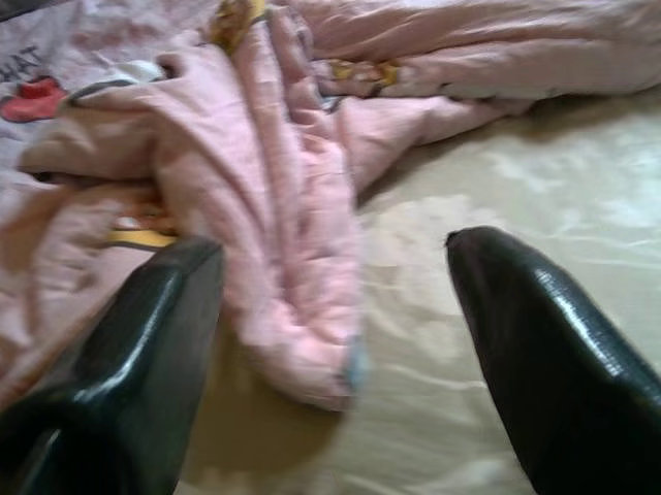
<question>Estimate the camera's range to the spot at (350, 266).</question>
<answer>27.8cm</answer>
<question>Does the camera see the spot at (272, 99) at a greater distance than the spot at (445, 343)?</question>
<answer>Yes</answer>
<question>distance camera the spot at (455, 290)</question>
<answer>10.3cm</answer>
<question>What's the camera's distance to the spot at (190, 79)?</question>
<answer>28.2cm</answer>
